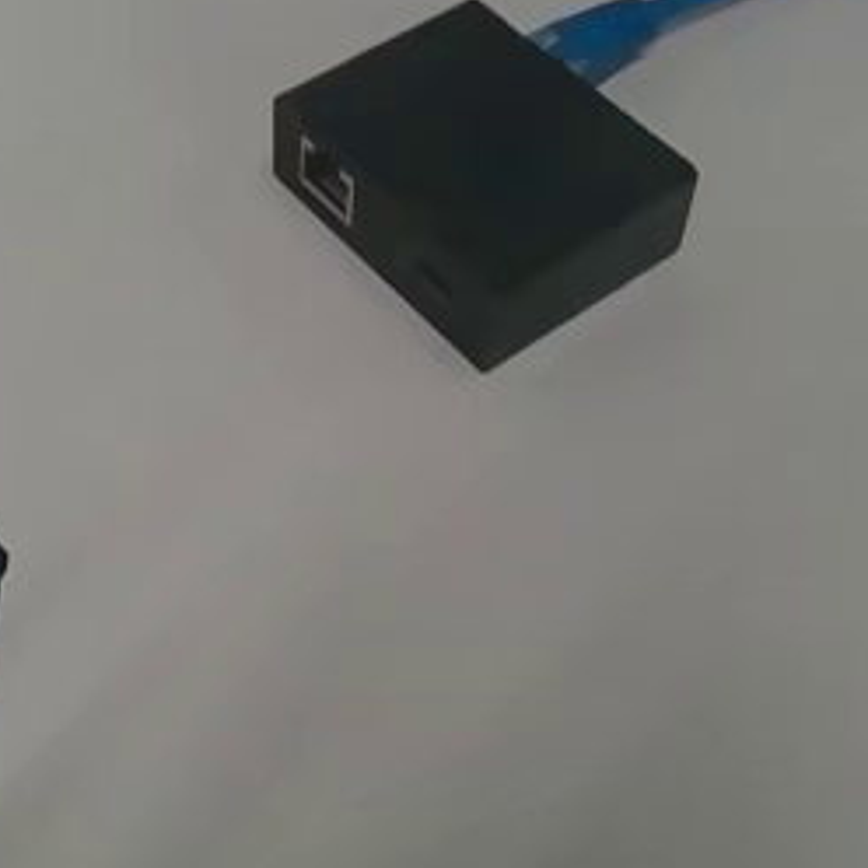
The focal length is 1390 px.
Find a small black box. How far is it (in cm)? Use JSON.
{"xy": [484, 173], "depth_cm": 22.8}
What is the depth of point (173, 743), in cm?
17.8
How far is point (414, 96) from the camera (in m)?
0.24
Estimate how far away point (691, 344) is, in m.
0.23
